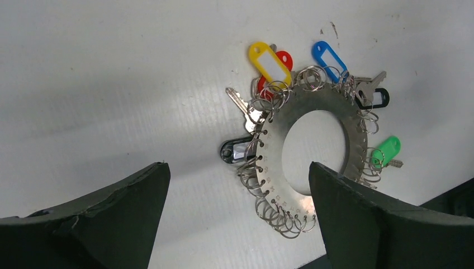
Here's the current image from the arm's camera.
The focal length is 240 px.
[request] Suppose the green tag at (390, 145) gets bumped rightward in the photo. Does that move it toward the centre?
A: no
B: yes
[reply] A: no
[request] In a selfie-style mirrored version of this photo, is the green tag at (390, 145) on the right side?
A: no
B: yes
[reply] A: no
